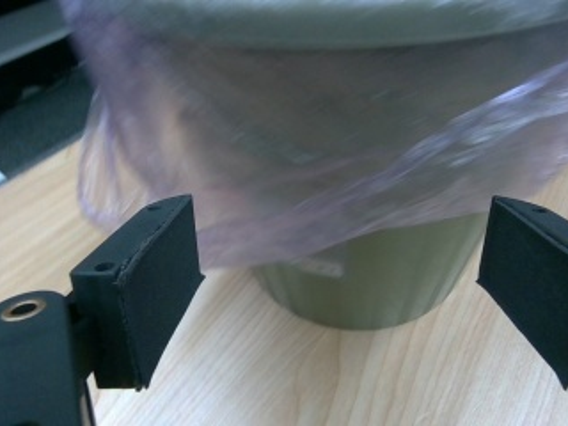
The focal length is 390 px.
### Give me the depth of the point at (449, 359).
21.8 cm

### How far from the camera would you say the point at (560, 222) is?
7.8 cm

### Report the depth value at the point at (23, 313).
6.8 cm

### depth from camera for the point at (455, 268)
21.2 cm

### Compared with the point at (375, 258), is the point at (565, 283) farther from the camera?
no

